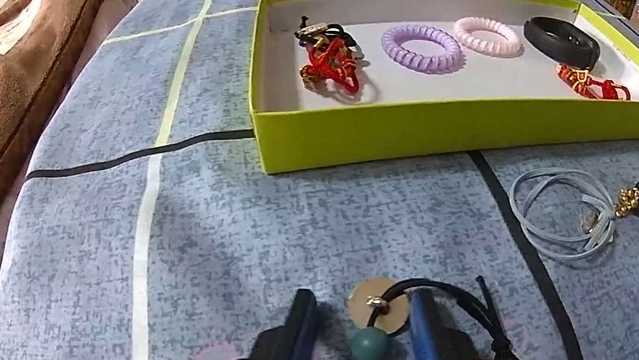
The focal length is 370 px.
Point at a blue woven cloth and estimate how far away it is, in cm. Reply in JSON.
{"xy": [220, 238], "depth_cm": 14.0}
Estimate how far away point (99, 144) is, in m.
0.170
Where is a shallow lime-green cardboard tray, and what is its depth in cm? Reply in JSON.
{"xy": [302, 139], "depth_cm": 14.5}
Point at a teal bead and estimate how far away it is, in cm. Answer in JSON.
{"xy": [368, 343], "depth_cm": 10.9}
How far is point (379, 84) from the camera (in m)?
0.199
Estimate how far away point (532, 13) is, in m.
0.259
